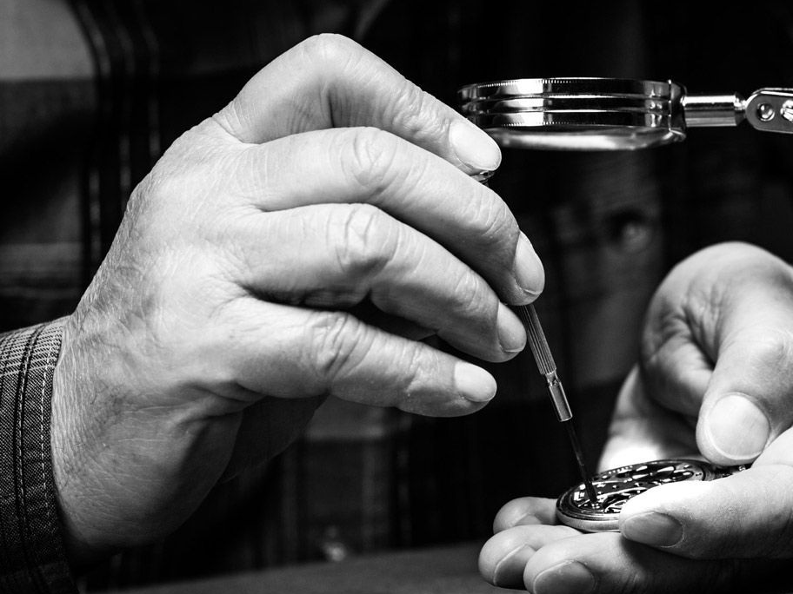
Judging from the image, the magnifier lens is about 7 cm long.
The watchmaker screwdriver at (554, 386) lies at a distance from the magnifier lens at (576, 113) of about 9 cm.
Seen from the camera, the magnifier lens lies at a depth of 50 cm.
